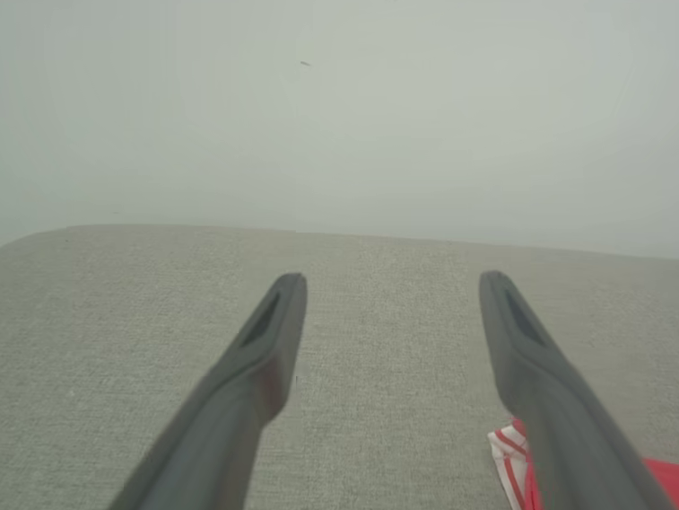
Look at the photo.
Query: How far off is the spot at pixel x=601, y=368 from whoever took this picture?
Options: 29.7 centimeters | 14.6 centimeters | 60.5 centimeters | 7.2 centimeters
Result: 29.7 centimeters
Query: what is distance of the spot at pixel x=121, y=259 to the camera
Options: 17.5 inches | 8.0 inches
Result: 17.5 inches
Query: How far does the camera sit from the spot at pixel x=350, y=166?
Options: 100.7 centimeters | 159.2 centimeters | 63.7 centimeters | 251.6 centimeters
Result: 63.7 centimeters
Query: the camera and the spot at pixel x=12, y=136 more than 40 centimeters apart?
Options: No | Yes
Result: Yes
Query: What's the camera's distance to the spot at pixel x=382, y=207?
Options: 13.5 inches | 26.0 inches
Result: 26.0 inches
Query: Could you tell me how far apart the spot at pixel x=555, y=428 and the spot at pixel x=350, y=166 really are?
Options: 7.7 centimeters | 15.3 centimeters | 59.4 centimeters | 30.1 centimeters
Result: 59.4 centimeters
